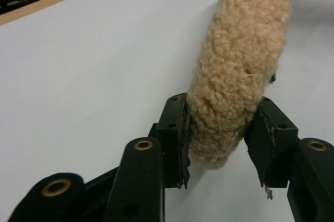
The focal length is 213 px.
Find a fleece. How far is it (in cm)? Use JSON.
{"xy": [235, 85], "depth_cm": 8.7}
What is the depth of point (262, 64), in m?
0.09
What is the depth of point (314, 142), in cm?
7.4
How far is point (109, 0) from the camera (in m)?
0.35
